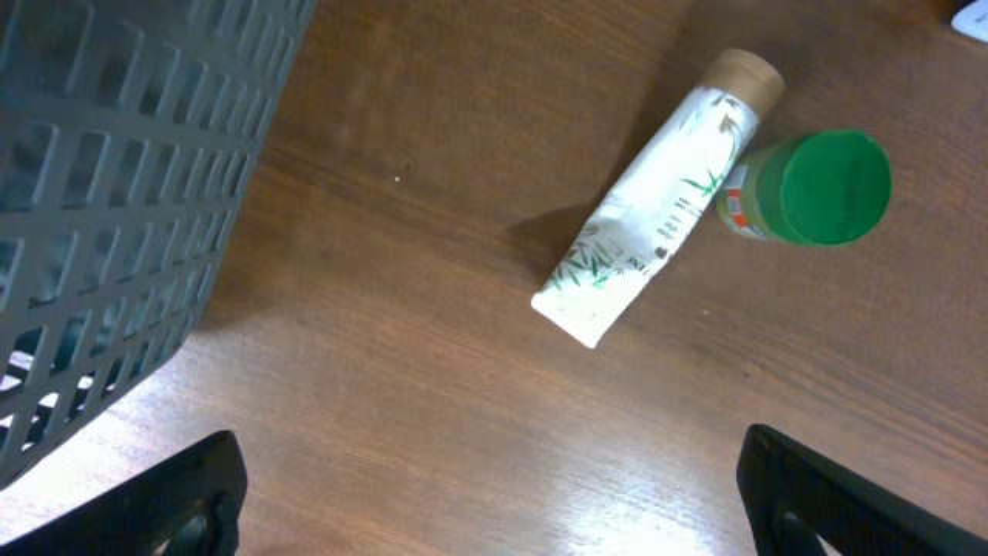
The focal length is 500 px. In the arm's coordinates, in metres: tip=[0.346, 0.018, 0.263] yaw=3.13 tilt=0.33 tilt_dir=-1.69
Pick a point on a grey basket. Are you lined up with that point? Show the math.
Grey basket: pixel (142, 82)
Spot straight below the gripper: (480, 278)
Gap right in the picture ≈ -0.123 m
Gap up in the picture ≈ 0.092 m
Picture right, in the arm's axes = (cos(yaw), sin(yaw)) = (cos(3.13), sin(3.13)) = (-1.000, 0.012)
Picture up, in the arm's axes = (-sin(yaw), cos(yaw)) = (-0.012, -1.000)
Move = gap right × picture right + gap up × picture up = -0.123 × (-1.000, 0.012) + 0.092 × (-0.012, -1.000) = (0.122, -0.093) m
Target = tip + move = (0.346, 0.018) + (0.122, -0.093) = (0.468, -0.075) m
Length of the move = √(0.122² + (-0.093)²) = 0.153 m
Lined up (within 0.02 m)? 0.153 ≥ 0.02, so no
